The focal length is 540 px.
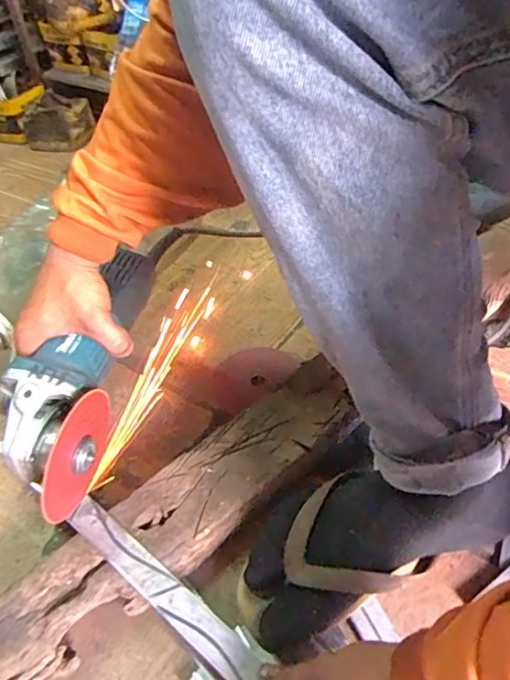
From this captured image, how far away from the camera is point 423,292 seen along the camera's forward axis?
285 millimetres

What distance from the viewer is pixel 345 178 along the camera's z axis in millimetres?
241

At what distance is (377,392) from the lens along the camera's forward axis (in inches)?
13.09

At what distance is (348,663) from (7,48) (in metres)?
1.32

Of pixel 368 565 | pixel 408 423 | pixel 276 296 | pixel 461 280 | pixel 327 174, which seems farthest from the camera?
pixel 276 296

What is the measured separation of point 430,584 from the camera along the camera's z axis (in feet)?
1.40

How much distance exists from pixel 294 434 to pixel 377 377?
7.29 inches

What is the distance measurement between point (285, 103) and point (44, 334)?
1.037 feet

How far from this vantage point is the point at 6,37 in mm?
1164

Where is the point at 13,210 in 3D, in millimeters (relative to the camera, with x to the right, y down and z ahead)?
(-429, -231, 960)

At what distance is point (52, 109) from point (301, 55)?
0.99 meters

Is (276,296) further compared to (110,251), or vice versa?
(276,296)

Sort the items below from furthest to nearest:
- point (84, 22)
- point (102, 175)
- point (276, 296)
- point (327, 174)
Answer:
point (84, 22)
point (276, 296)
point (102, 175)
point (327, 174)

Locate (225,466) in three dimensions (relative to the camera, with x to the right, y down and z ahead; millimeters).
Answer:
(-25, 110, 471)

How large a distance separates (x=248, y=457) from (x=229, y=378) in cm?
13.9

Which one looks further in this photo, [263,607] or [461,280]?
[263,607]

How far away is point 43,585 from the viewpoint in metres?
0.41

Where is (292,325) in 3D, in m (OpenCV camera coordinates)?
(0.046, -0.018, 0.658)

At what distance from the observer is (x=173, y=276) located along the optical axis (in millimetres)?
748

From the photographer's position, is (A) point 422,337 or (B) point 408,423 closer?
(A) point 422,337

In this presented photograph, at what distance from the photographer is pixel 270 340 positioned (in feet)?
2.11

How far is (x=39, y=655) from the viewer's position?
1.242 ft

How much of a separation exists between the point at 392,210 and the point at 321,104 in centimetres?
6.0
